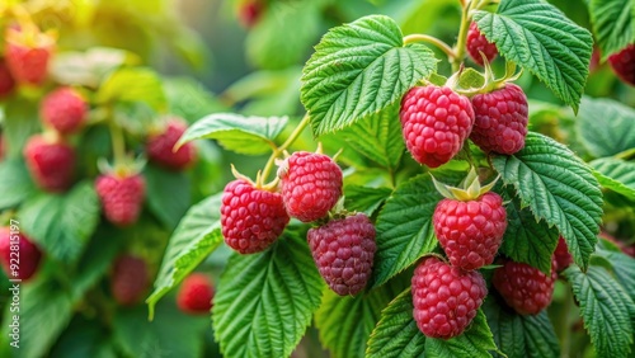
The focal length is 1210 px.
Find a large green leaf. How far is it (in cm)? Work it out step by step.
Position in the image: (361, 72)
Endpoints: (305, 107), (421, 45)
Apparent span = sqrt((421 - 305)^2 + (107 - 45)^2) = 132 px
Physical span ≈ 3.7 cm
Distance = focal length * physical span / apparent span = 1210 * 3.7 / 132 = 33.9 cm
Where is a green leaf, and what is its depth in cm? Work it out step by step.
Position in the image: (556, 191)
Endpoints: (525, 141), (596, 241)
Apparent span = sqrt((596 - 525)^2 + (241 - 141)^2) = 123 px
Physical span ≈ 3.4 cm
Distance = focal length * physical span / apparent span = 1210 * 3.4 / 123 = 33.4 cm
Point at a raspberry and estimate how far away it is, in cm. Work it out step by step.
Position in the image: (434, 123)
Endpoints: (434, 166), (436, 86)
Apparent span = sqrt((436 - 434)^2 + (166 - 86)^2) = 80 px
Physical span ≈ 2.2 cm
Distance = focal length * physical span / apparent span = 1210 * 2.2 / 80 = 33.3 cm
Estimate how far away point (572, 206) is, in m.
0.336
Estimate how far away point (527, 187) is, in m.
0.334
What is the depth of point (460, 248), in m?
0.330
